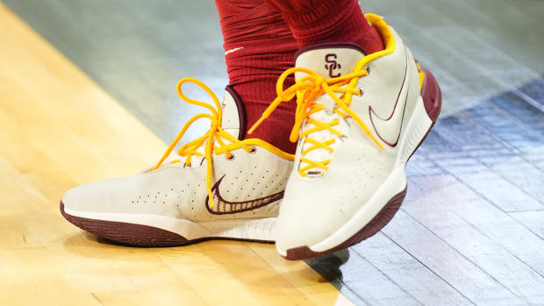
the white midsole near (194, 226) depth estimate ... 109 cm
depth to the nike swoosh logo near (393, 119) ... 103 cm
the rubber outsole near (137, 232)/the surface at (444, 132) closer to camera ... the rubber outsole near (137, 232)
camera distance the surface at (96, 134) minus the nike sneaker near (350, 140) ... 42 cm
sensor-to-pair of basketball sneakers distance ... 107 cm
